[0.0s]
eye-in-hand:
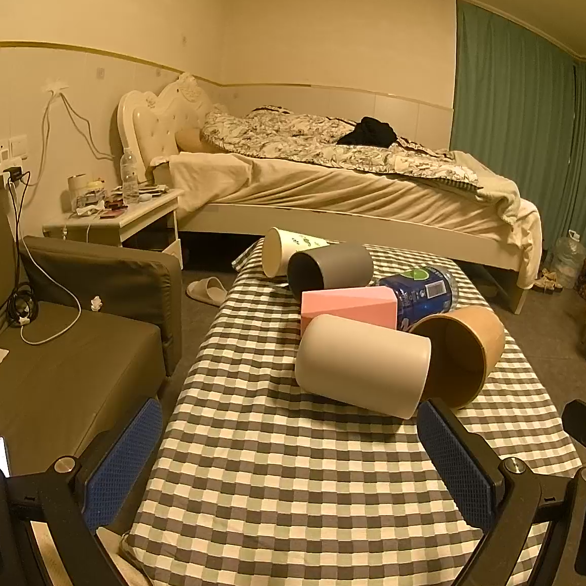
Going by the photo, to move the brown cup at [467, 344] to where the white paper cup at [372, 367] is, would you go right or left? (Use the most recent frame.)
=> left
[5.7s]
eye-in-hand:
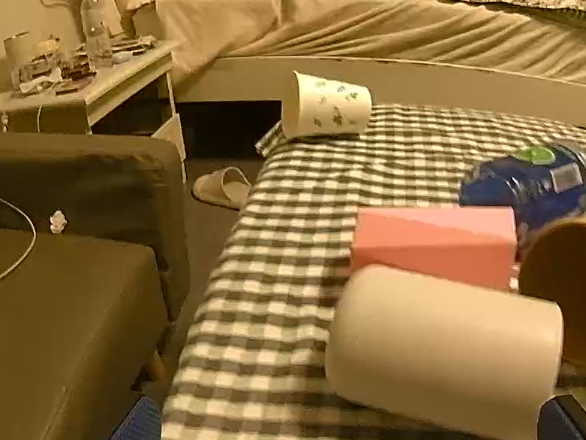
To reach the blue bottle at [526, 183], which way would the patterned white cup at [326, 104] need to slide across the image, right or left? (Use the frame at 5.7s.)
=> right
